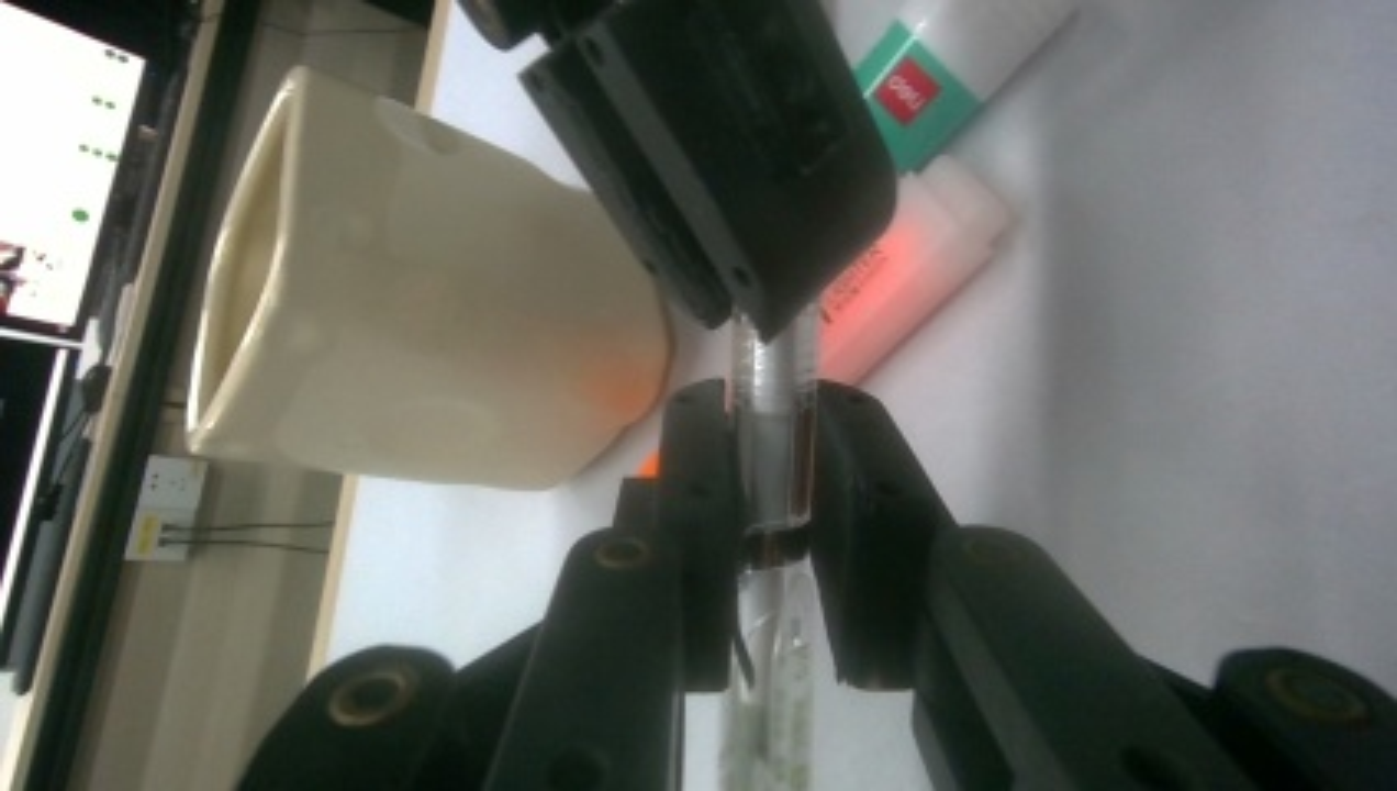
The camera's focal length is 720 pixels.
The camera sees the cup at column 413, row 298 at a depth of 6.2 inches.
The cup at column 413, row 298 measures 3.8 inches across.
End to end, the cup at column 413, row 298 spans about 5.4 inches.
